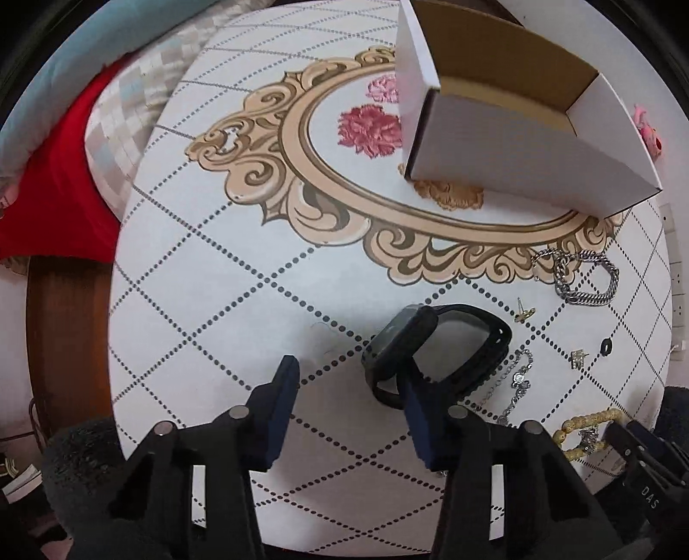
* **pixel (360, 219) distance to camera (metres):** 0.140
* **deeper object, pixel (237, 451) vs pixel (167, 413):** pixel (167, 413)
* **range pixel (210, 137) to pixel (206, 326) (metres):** 0.137
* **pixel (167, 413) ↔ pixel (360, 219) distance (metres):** 0.176
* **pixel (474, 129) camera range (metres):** 0.091
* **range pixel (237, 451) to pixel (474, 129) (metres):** 0.150
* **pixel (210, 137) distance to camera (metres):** 0.152
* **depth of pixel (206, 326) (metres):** 0.138
